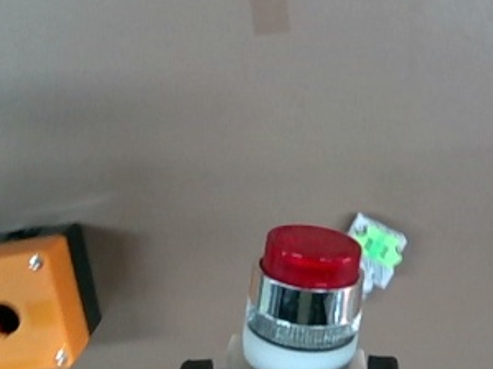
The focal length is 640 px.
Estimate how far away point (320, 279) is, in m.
0.14
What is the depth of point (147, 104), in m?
0.43
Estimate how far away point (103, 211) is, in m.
0.44
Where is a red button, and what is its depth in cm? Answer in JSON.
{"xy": [309, 257], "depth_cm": 14.0}
